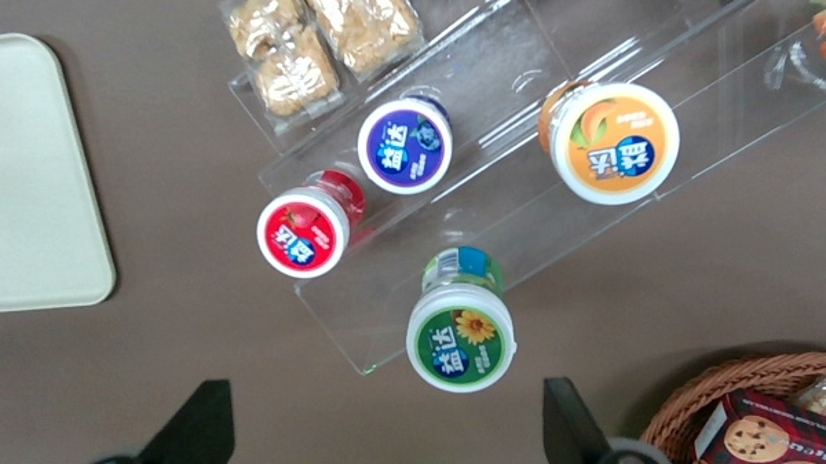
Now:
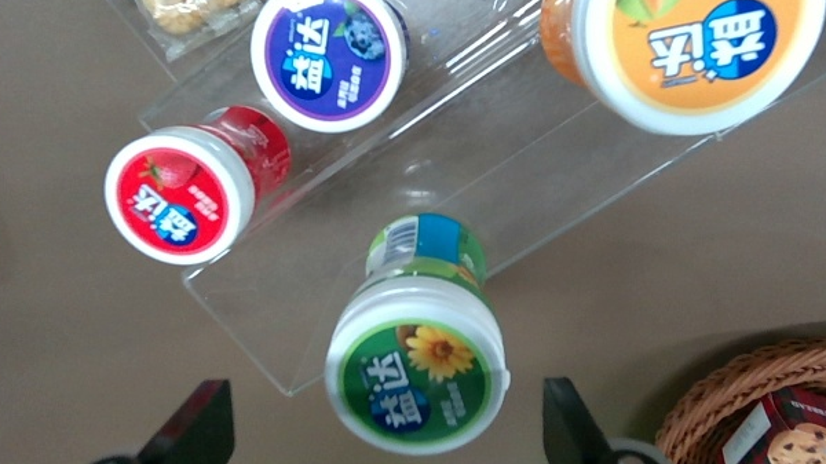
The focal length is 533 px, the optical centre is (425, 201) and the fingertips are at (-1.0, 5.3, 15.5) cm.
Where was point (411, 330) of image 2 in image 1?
[458, 313]
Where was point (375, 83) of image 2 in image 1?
[434, 164]
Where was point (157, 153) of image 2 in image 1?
[293, 205]
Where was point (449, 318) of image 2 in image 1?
[481, 306]
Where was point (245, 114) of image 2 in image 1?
[337, 176]
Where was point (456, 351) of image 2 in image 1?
[484, 326]
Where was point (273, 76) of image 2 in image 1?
[370, 159]
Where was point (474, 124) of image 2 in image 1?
[495, 188]
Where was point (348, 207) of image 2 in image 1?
[411, 241]
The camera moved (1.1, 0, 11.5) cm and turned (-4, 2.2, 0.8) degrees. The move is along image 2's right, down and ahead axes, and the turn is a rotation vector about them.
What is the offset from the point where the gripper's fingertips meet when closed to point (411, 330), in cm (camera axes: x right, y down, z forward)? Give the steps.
Same point in image 1: (458, 313)
Lens distortion: small
Without the rotation = (458, 313) rotated by (4, -2.2, -0.8) degrees = (438, 274)
Parallax in y = 274 - 330 = -56 px
Pixels from centre = 274 - 201 = 73 px
Depth = (focal length · move down - pixels from centre · move ahead) / parallax = (533 · 0 - 73 · 11.5) / (-56) = (0 - 839.5) / (-56) = -839.5 / (-56) = 15.0 cm
Right of the camera = (x - centre x) · depth / focal length = (411 - 425) · 15.0 / 533 = -0.4 cm
Down from the camera = (y - centre y) · depth / focal length = (330 - 201) · 15.0 / 533 = 3.6 cm
Offset = (right, down, depth) - fingertips = (-0.4, 3.6, 15.0) - (-1.0, 5.3, 15.5) = (0.6, -1.7, -0.5) cm
Between the fingers? maybe
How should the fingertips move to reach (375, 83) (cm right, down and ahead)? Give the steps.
Same point in image 1: (434, 164)
Lens distortion: small
Without the rotation = (434, 164) rotated by (4, -2.2, -0.8) degrees = (413, 126)
Parallax in y = 126 - 83 = 43 px
Pixels from centre = 126 - 201 = -75 px
Depth = (focal length · move down - pixels from centre · move ahead) / parallax = (533 · 0 - (-75) · 11.5) / 43 = (0 - (-862.5)) / 43 = 862.5 / 43 = 20.1 cm
Right of the camera = (x - centre x) · depth / focal length = (375 - 425) · 20.1 / 533 = -1.9 cm
Down from the camera = (y - centre y) · depth / focal length = (83 - 201) · 20.1 / 533 = -4.4 cm
Offset = (right, down, depth) - fingertips = (-1.9, -4.4, 20.1) - (-1.0, 5.3, 15.5) = (-0.9, -9.7, 4.6) cm
Between the fingers? no
